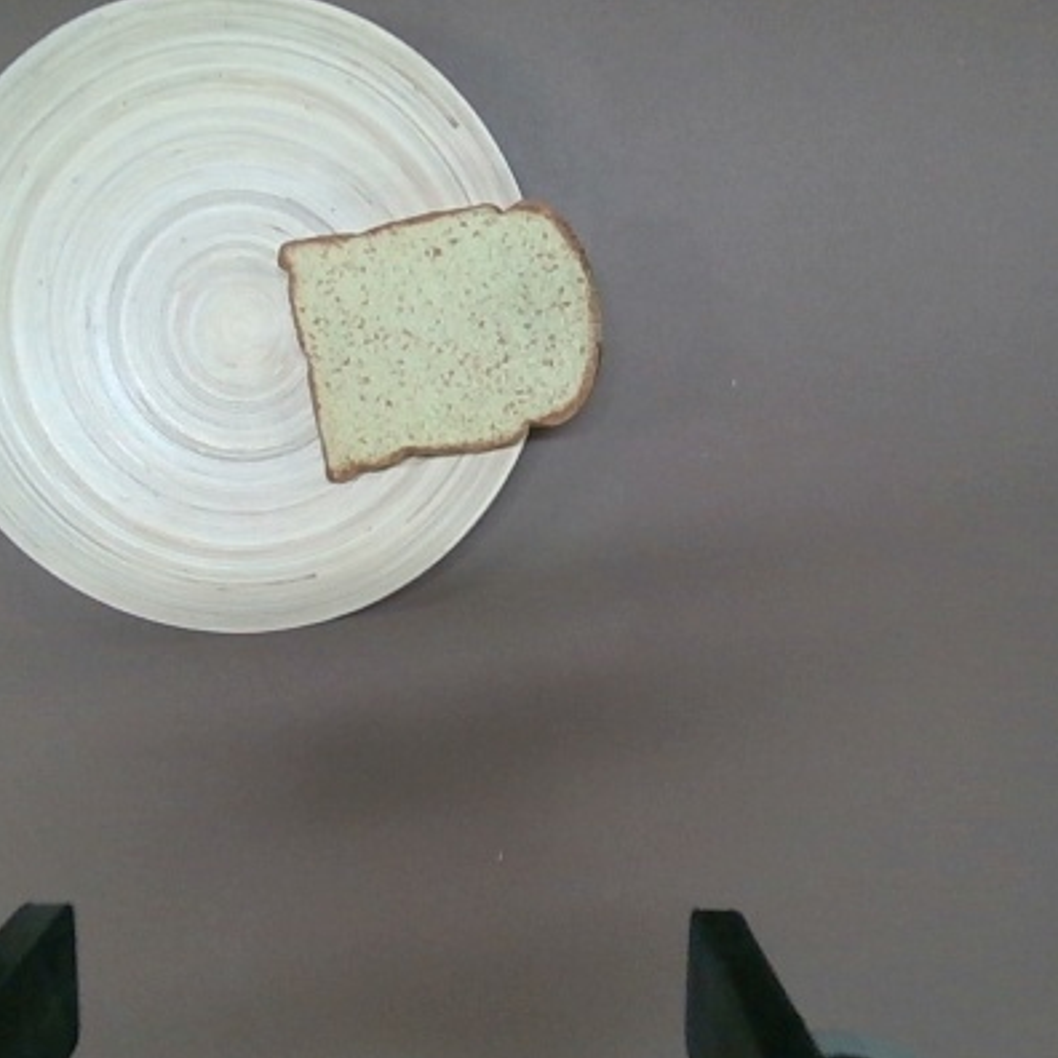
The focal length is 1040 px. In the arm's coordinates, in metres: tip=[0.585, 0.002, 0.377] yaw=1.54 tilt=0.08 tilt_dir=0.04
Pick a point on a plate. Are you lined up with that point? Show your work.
Plate: at (108, 351)
Spot straight below the gripper: (427, 541)
Error right in the picture ≈ -0.160 m
Error up in the picture ≈ 0.097 m
Picture right, in the arm's axes = (cos(yaw), sin(yaw)) = (cos(1.54), sin(1.54)) = (0.031, 1.000)
Picture up, in the arm's axes = (-sin(yaw), cos(yaw)) = (-1.000, 0.031)
Move = error right × picture right + error up × picture up = -0.160 × (0.031, 1.000) + 0.097 × (-1.000, 0.031) = (-0.102, -0.157) m
Target = tip + move = (0.585, 0.002) + (-0.102, -0.157) = (0.483, -0.155) m
Distance to move = √((-0.102)² + (-0.157)²) = 0.187 m
Lined up (within 0.02 m)? 0.187 ≥ 0.02, so no
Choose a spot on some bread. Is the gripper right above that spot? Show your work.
Bread: at (452, 324)
Spot straight below the gripper: (427, 541)
Error right in the picture ≈ 0.015 m
Error up in the picture ≈ 0.106 m
Picture right, in the arm's axes = (cos(yaw), sin(yaw)) = (cos(1.54), sin(1.54)) = (0.031, 1.000)
Picture up, in the arm's axes = (-sin(yaw), cos(yaw)) = (-1.000, 0.031)
Move = error right × picture right + error up × picture up = 0.015 × (0.031, 1.000) + 0.106 × (-1.000, 0.031) = (-0.106, 0.018) m
Target = tip + move = (0.585, 0.002) + (-0.106, 0.018) = (0.479, 0.020) m
Distance to move = √((-0.106)² + 0.018²) = 0.108 m
Lined up (within 0.02 m)? 0.108 ≥ 0.02, so no
